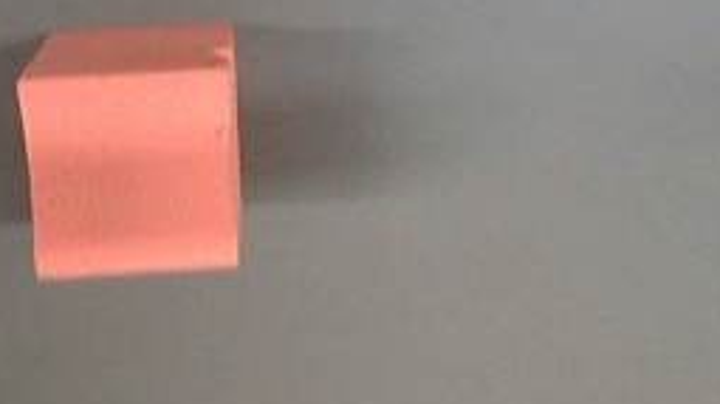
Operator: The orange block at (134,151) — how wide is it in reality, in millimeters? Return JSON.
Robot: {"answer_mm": 59}
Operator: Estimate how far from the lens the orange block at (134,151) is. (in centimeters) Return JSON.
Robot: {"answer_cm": 30.4}
